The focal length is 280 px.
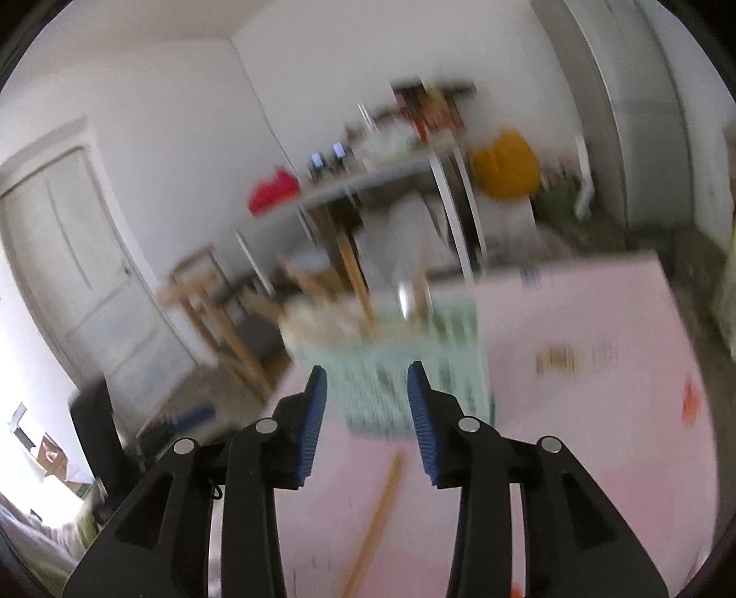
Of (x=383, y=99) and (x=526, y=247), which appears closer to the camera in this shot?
(x=526, y=247)

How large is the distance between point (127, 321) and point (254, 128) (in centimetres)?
194.7

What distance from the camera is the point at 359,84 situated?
1.711 metres

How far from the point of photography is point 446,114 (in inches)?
54.68

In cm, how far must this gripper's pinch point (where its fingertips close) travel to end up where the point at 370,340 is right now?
11.5

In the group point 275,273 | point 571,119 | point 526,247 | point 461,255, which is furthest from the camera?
point 275,273

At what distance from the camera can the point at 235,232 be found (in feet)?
4.541

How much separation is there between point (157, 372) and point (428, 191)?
221.1 cm

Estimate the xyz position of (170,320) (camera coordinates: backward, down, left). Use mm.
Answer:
(-1667, 117, 1369)

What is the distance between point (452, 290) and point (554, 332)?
228mm

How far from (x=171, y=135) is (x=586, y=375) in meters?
2.428

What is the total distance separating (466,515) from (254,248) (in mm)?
2219

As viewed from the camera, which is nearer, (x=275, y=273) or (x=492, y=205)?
(x=492, y=205)

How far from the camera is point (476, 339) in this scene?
0.654 ft

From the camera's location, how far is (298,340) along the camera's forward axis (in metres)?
0.283

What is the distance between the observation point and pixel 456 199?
1.530 metres

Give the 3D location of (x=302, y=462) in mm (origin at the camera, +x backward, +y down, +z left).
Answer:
(-72, 46, 18)

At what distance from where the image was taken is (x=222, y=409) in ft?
4.228

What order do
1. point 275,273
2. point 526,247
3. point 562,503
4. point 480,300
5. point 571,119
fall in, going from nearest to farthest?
point 562,503, point 480,300, point 526,247, point 571,119, point 275,273

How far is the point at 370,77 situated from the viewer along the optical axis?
1.642m

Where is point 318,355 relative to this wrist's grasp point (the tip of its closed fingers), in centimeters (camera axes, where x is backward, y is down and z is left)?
(-14.2, 1.4, 4.6)

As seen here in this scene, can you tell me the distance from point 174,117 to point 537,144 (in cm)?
263.8

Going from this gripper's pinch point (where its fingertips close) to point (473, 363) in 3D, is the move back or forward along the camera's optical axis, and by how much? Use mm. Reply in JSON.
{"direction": "forward", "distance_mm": 84}

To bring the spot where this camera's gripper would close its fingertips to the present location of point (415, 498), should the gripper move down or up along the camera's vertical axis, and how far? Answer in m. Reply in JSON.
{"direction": "down", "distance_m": 0.159}

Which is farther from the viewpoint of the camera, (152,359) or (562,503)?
(152,359)

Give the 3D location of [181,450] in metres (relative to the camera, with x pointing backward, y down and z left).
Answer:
(-0.065, 0.045, 0.056)

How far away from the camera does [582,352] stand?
0.916ft
